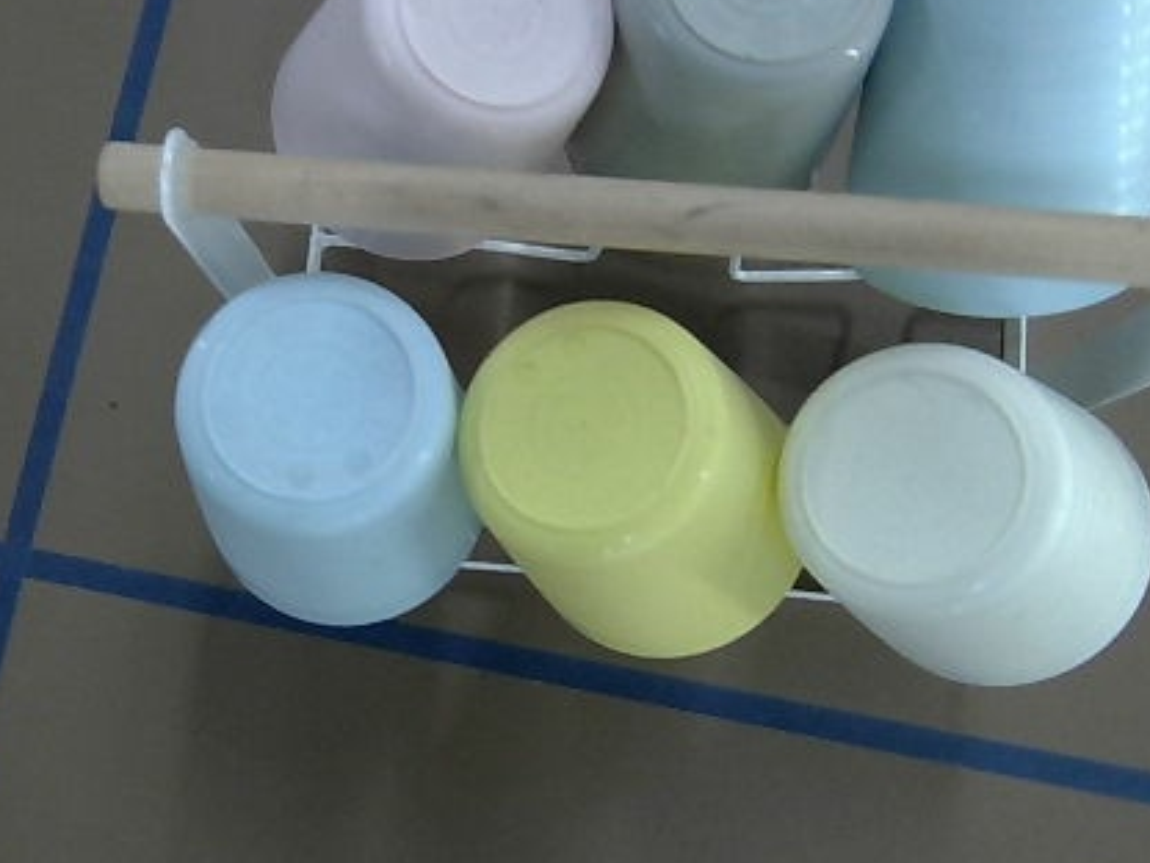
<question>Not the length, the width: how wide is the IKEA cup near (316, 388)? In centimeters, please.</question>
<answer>5.4 centimeters</answer>
